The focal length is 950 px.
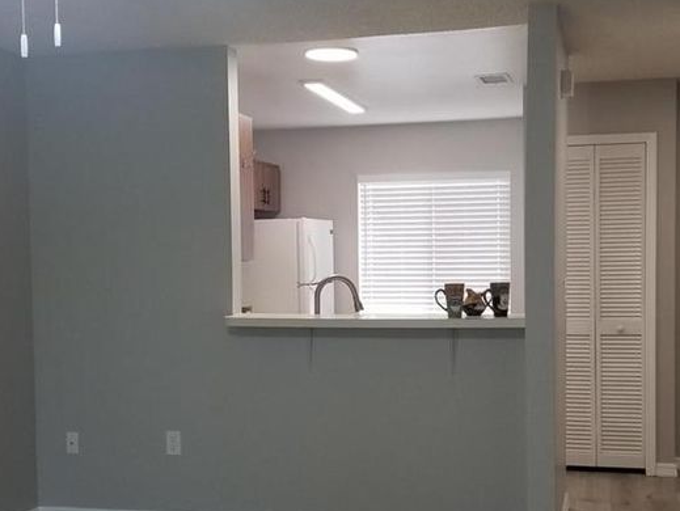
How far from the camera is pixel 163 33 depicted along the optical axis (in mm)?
4192

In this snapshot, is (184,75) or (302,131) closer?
(184,75)

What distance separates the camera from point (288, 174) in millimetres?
7996

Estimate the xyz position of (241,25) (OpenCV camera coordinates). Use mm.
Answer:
(-412, -963, 4052)

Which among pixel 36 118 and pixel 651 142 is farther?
pixel 651 142

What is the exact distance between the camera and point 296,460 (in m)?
4.39

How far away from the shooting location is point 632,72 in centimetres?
520

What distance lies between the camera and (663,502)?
4.90 m

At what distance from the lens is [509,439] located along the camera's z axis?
162 inches

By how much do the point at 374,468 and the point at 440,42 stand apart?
2078mm

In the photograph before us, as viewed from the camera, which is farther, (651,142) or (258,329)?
(651,142)

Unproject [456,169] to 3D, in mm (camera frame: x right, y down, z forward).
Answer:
(933, -683, 7648)

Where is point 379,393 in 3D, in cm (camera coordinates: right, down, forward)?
(18, 63, 429)

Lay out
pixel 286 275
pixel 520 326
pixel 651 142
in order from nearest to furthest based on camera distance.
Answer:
pixel 520 326 → pixel 651 142 → pixel 286 275

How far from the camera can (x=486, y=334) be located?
13.5 feet

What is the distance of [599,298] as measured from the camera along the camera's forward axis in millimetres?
5633

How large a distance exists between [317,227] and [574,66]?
267 centimetres

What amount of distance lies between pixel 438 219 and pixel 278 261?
1.54 metres

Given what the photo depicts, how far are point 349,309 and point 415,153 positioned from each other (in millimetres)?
1382

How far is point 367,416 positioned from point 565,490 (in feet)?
4.05

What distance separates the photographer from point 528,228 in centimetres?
378

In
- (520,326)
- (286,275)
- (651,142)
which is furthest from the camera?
(286,275)

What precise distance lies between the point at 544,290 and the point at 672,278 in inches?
84.4
